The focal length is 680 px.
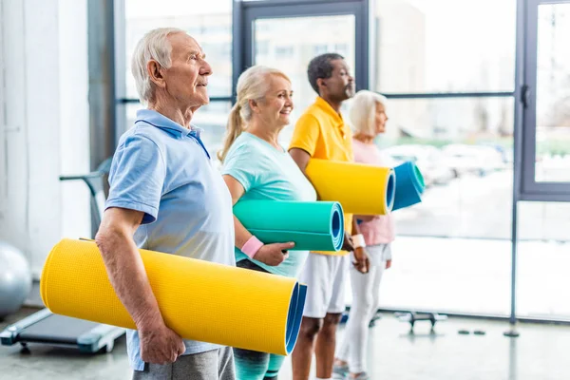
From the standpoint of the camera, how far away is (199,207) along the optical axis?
1.41 metres

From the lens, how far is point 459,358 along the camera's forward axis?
3.67 meters

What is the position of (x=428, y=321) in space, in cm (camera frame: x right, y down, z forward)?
(93, 85, 439)

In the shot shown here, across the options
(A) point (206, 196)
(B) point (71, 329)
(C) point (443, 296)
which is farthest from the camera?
(C) point (443, 296)

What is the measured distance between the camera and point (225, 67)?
4836 millimetres

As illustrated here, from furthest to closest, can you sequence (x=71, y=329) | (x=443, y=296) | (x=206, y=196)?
1. (x=443, y=296)
2. (x=71, y=329)
3. (x=206, y=196)

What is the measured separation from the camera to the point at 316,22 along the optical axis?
461cm

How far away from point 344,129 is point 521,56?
1.95 metres

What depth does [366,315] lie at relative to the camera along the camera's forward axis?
3.18 m

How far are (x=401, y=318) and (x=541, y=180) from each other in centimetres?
124

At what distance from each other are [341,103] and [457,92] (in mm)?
1813

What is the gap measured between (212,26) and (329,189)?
277cm

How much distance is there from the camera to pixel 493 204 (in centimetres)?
443

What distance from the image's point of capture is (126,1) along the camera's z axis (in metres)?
5.07

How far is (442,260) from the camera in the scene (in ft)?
15.4

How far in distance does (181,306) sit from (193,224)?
0.19 m

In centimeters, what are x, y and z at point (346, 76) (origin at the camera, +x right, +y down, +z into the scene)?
(25, -47, 280)

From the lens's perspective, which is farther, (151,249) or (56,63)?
(56,63)

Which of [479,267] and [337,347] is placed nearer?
[337,347]

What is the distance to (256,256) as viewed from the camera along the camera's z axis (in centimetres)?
203

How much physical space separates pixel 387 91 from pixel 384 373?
1931 mm

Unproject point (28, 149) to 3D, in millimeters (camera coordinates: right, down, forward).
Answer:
(-1819, -287, 4844)

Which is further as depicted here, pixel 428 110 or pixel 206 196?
pixel 428 110
